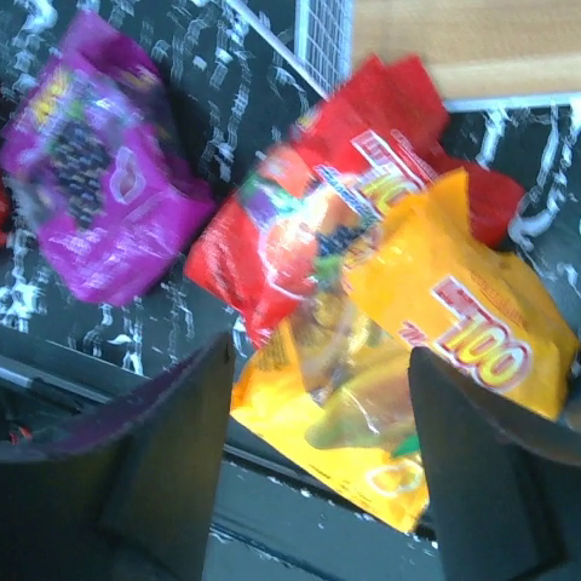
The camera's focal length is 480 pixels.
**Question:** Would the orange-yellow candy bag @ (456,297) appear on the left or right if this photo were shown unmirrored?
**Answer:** Right

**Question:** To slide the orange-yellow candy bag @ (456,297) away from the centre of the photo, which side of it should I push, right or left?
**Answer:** Left

